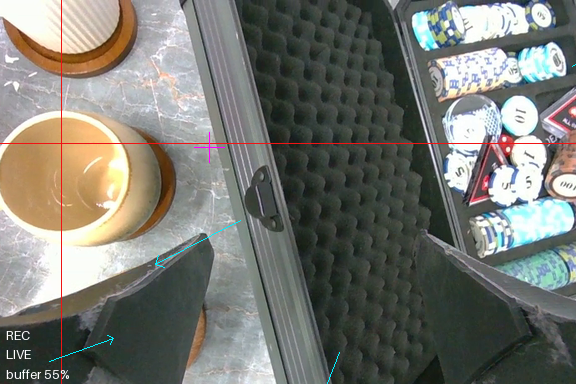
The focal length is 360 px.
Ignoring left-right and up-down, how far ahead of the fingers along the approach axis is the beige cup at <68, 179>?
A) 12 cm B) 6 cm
A
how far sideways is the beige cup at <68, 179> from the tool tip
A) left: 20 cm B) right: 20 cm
A
